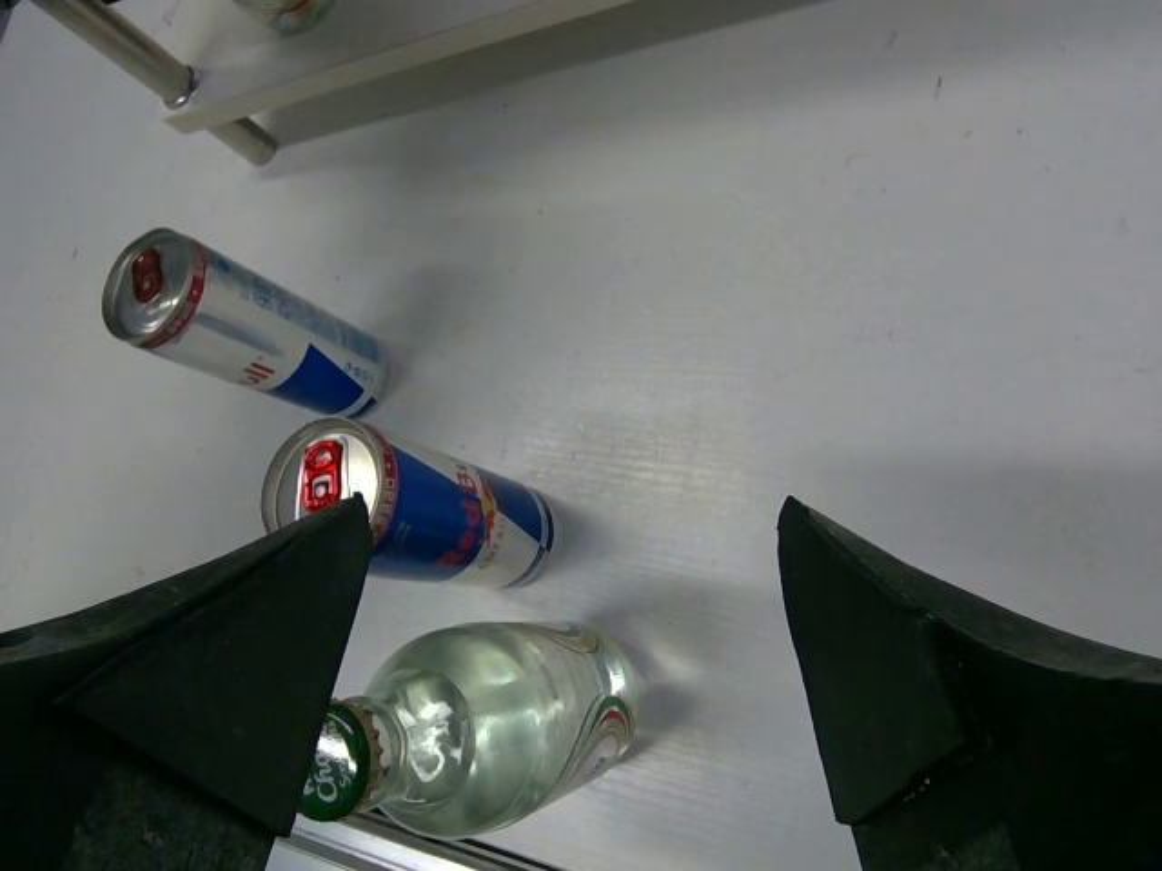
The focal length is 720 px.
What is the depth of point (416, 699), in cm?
19.2
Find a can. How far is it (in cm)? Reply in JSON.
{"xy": [178, 300], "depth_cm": 28.8}
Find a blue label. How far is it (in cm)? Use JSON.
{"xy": [320, 385], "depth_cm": 36.4}
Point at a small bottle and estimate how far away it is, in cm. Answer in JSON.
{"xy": [485, 721], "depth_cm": 20.3}
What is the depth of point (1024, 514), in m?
0.274
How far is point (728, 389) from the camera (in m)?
0.331
